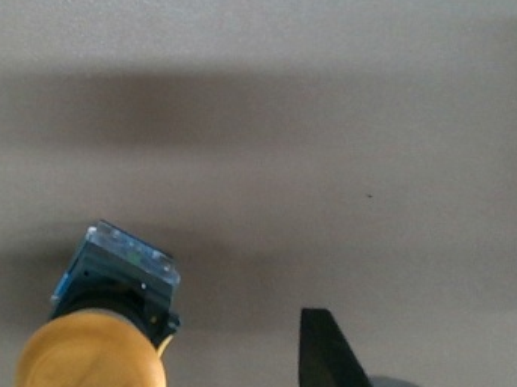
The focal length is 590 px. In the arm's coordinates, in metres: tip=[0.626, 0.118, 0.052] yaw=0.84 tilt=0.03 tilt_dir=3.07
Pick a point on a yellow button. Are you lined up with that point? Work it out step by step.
Yellow button: at (97, 368)
Where the gripper would land: (134, 322)
Error right in the image ≈ -0.007 m
Error up in the image ≈ -0.001 m
Image right, in the arm's axes = (cos(yaw), sin(yaw)) = (cos(0.84), sin(0.84)) = (0.667, 0.745)
Image up, in the arm's axes = (-sin(yaw), cos(yaw)) = (-0.745, 0.667)
Move = error right · image right + error up · image up = -0.007 · (0.667, 0.745) + (-0.001) · (-0.745, 0.667) = (-0.004, -0.006) m
Goal = tip + move = (0.626, 0.118) + (-0.004, -0.006) = (0.622, 0.112) m
Distance to move = √((-0.004)² + (-0.006)²) = 0.007 m
Lined up (within 0.02 m)? 0.007 < 0.02, so yes
